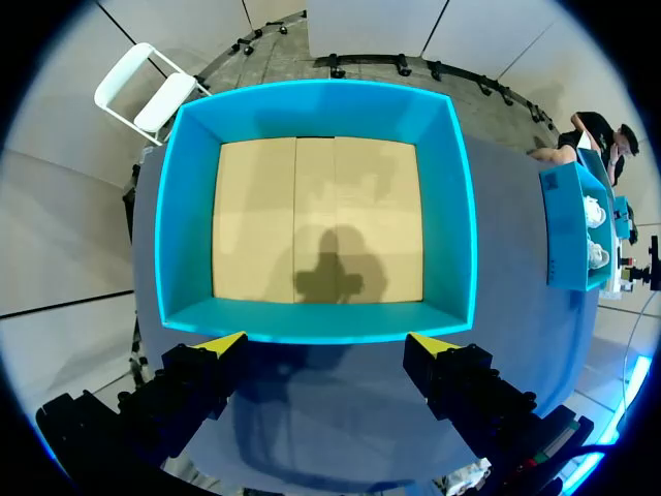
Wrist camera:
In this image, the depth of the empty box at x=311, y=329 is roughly 22.6 centimeters.
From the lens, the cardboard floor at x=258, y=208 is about 33.7 centimeters away.
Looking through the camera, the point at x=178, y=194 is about 23.5 centimeters away.
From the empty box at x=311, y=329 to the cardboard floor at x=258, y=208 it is 21.3 centimeters.
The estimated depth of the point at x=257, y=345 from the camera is 34.1 centimeters.
